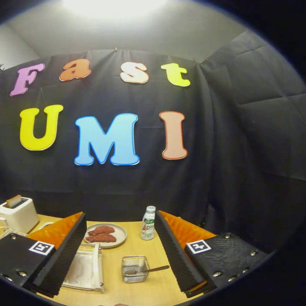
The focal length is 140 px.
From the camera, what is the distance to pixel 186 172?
0.795 metres

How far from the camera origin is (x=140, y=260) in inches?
14.35

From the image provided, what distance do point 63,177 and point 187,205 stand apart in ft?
2.533

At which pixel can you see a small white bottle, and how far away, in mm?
(148,224), 496 mm

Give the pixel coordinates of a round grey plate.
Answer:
(120,234)

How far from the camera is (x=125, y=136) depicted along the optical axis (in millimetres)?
700

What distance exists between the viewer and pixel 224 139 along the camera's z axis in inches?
30.73

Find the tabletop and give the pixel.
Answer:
(118, 279)

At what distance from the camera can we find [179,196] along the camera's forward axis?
0.791 meters

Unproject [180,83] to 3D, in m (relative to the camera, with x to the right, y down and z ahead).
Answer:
(0.206, -0.526, 0.809)

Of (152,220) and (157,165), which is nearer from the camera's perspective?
(152,220)

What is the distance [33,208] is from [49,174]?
0.830 ft

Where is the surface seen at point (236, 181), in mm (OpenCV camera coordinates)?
(497, 175, 682)

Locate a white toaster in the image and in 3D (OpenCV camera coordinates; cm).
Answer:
[17, 214], at (-54.9, 30.4, 31.1)

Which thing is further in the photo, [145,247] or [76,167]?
[76,167]

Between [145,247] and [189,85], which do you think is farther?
[189,85]

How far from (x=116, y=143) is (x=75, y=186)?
35.5 centimetres

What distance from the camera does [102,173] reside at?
0.684 meters

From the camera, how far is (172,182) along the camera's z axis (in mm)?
770

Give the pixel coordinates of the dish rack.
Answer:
(85, 271)

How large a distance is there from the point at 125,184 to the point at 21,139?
714mm

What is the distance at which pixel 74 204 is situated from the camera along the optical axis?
0.649 metres

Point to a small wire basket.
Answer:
[135, 266]
